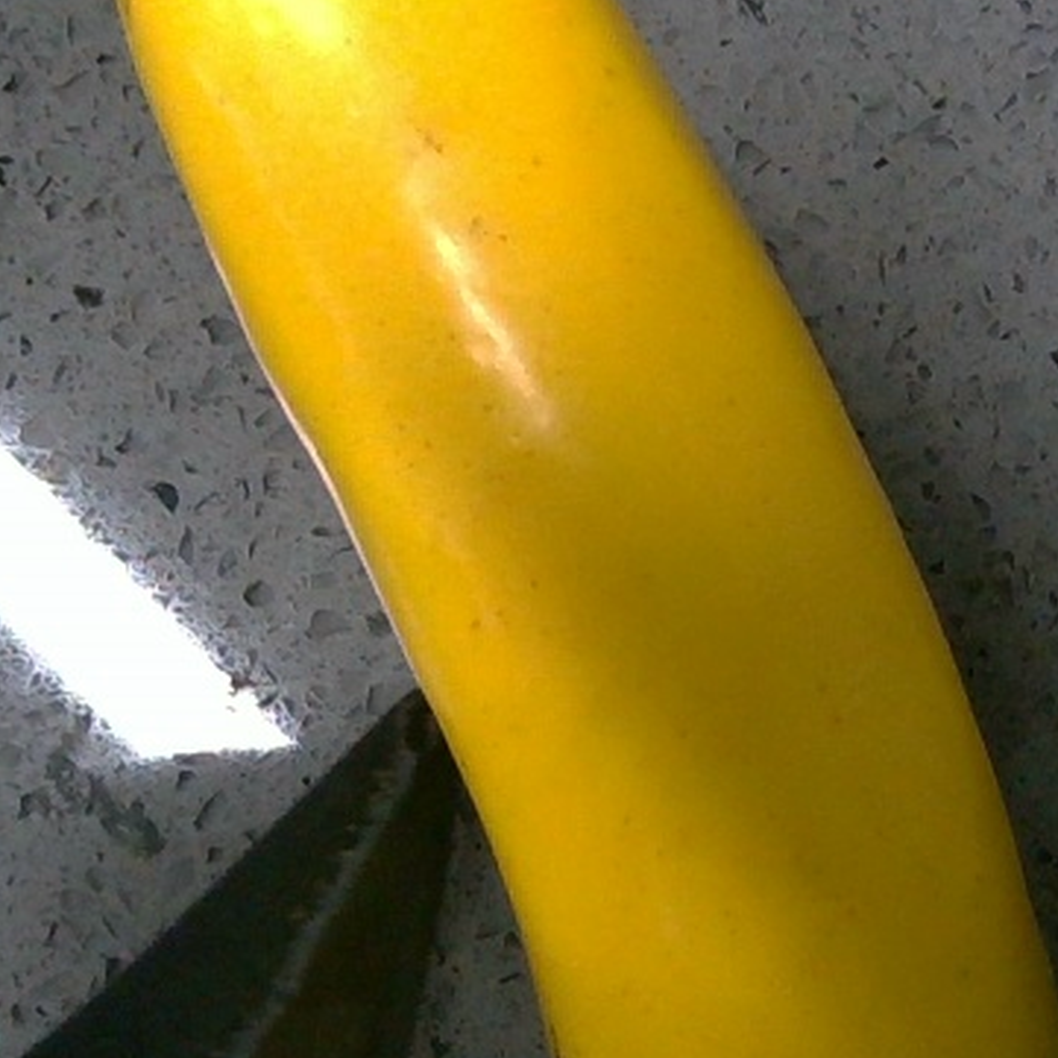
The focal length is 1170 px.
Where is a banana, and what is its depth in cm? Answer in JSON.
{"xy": [531, 338], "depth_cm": 7.6}
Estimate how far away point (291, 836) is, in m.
0.081
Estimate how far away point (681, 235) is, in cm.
8.0
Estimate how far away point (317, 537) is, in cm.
10.9
